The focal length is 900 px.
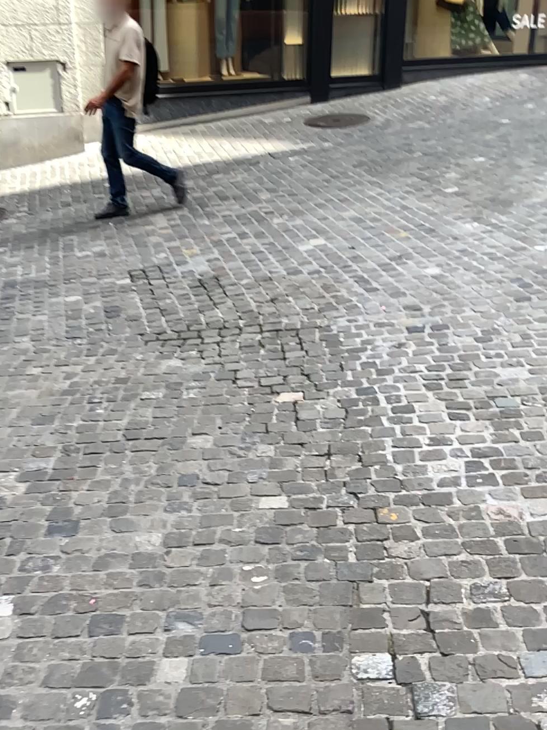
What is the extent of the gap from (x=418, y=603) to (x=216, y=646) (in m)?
0.56

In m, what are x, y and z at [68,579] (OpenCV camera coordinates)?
(-0.61, 0.63, 2.61)

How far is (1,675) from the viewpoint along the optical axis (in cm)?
220

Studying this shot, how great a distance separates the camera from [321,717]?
2010 millimetres

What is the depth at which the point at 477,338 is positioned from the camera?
4.29 m

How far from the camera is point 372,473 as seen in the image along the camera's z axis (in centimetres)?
312

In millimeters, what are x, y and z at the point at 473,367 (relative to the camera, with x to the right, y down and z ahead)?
(873, 15, 3954)

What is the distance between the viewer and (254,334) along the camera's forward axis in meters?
4.65

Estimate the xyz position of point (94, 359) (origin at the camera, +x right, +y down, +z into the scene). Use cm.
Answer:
(-90, -3, 448)

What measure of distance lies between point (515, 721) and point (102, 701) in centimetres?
95

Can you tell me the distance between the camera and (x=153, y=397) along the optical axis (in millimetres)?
3940

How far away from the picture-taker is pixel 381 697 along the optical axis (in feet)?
6.78

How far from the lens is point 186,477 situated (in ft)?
10.4

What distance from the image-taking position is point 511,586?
96.1 inches

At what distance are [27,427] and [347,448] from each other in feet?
4.50

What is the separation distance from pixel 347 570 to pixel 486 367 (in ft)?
5.41
